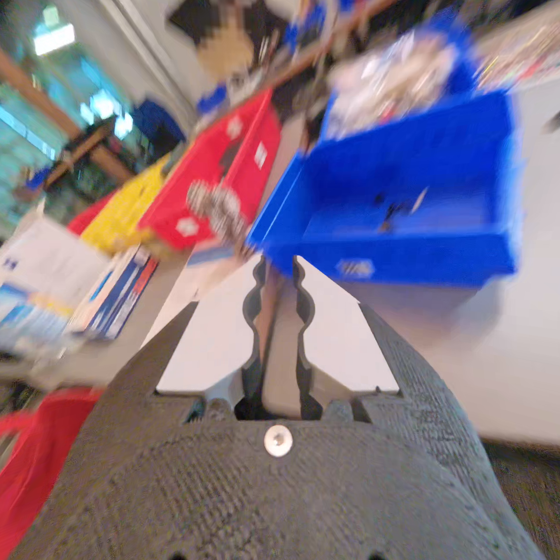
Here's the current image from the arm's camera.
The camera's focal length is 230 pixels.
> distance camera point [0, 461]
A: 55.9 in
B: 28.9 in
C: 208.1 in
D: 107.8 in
B
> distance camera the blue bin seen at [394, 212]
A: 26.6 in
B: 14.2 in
B
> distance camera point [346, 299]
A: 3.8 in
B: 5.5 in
A
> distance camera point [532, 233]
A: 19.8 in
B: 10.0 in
B
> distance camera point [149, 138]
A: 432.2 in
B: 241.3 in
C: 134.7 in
C
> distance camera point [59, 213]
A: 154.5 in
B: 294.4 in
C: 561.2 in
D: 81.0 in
A
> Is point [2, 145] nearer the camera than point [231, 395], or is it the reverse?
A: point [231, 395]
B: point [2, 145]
A
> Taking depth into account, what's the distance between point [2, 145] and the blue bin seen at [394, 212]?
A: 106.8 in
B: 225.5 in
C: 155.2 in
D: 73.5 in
B
